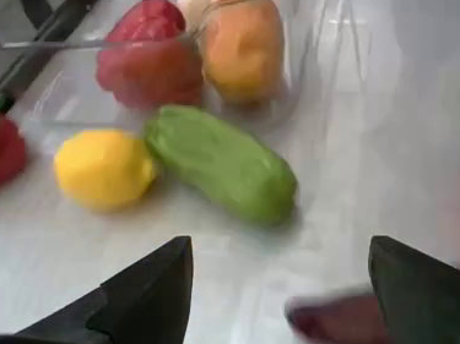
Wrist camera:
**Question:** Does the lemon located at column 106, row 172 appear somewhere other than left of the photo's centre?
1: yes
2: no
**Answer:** 2

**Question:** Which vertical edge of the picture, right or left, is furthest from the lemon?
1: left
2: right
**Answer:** 2

